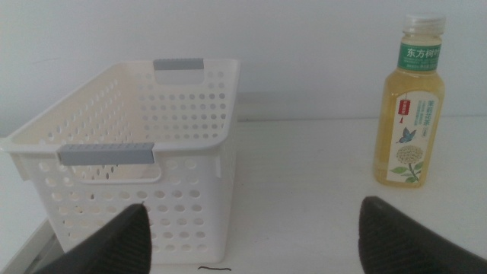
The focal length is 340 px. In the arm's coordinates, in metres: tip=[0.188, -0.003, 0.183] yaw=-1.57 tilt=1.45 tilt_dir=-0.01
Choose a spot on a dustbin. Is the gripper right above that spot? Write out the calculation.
Dustbin: at (114, 152)
Spot straight below the gripper: below the picture
Gap right in the picture ≈ -0.096 m
Gap up in the picture ≈ 0.124 m
Picture right, in the arm's axes = (cos(yaw), sin(yaw)) = (cos(-1.57), sin(-1.57)) = (0.001, -1.000)
Picture up, in the arm's axes = (-sin(yaw), cos(yaw)) = (1.000, 0.001)
Move = gap right · picture right + gap up · picture up = -0.096 · (0.001, -1.000) + 0.124 · (1.000, 0.001) = (0.124, 0.096) m
Target = tip + move = (0.188, -0.003) + (0.124, 0.096) = (0.312, 0.093) m
Length of the move = √(0.124² + 0.096²) = 0.157 m
Lined up (within 0.02 m)? 0.157 ≥ 0.02, so no
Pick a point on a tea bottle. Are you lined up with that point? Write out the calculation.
Tea bottle: at (412, 106)
Spot straight below the gripper: below the picture
Gap right in the picture ≈ 0.186 m
Gap up in the picture ≈ 0.265 m
Picture right, in the arm's axes = (cos(yaw), sin(yaw)) = (cos(-1.57), sin(-1.57)) = (0.001, -1.000)
Picture up, in the arm's axes = (-sin(yaw), cos(yaw)) = (1.000, 0.001)
Move = gap right · picture right + gap up · picture up = 0.186 · (0.001, -1.000) + 0.265 · (1.000, 0.001) = (0.265, -0.186) m
Target = tip + move = (0.188, -0.003) + (0.265, -0.186) = (0.453, -0.189) m
Length of the move = √(0.265² + (-0.186)²) = 0.324 m
Lined up (within 0.02 m)? 0.324 ≥ 0.02, so no
